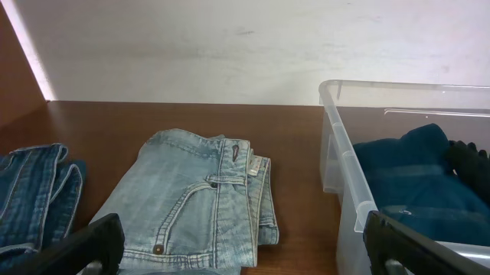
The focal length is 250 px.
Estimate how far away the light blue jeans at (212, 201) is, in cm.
29.7
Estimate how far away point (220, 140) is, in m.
0.377
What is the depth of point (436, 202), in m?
0.233
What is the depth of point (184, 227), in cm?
25.8
